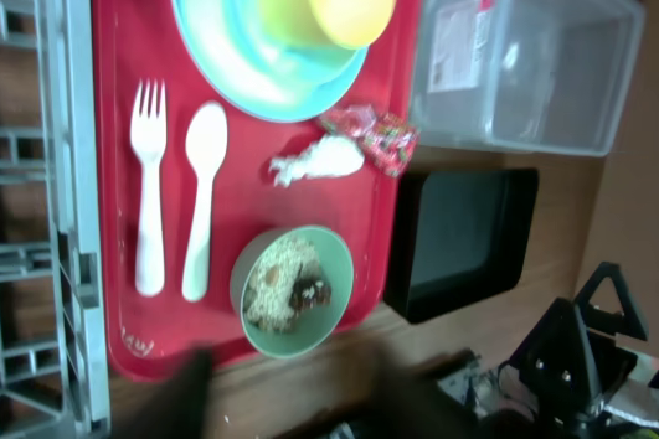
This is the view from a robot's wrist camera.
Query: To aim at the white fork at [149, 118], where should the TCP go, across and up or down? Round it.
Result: 10 cm to the left, then 1 cm up
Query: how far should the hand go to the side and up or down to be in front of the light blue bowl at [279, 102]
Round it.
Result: 1 cm to the left, then 1 cm up
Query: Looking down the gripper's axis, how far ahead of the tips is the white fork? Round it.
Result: 22 cm
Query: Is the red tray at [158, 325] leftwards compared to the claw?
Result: yes
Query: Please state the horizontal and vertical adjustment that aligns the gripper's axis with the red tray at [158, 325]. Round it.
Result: 11 cm to the left, then 15 cm down
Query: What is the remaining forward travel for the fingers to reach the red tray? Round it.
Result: 19 cm
